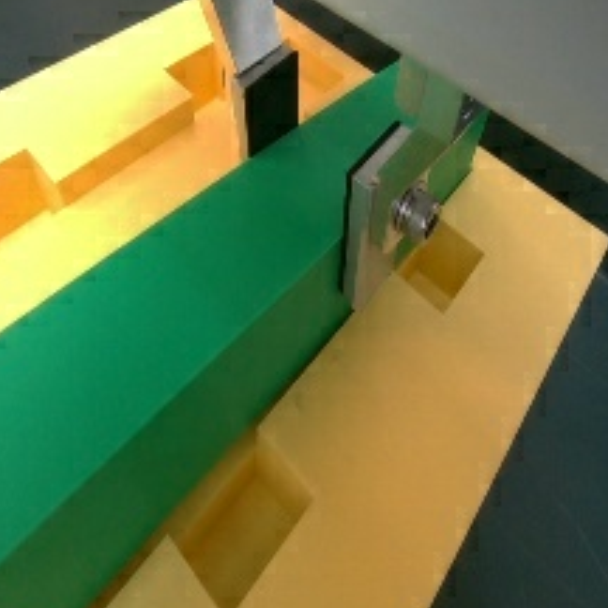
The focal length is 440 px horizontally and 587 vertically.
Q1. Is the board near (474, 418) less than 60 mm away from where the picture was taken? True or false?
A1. false

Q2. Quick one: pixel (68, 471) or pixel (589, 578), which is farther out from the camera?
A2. pixel (589, 578)

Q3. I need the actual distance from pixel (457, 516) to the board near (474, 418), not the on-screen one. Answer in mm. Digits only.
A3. 26

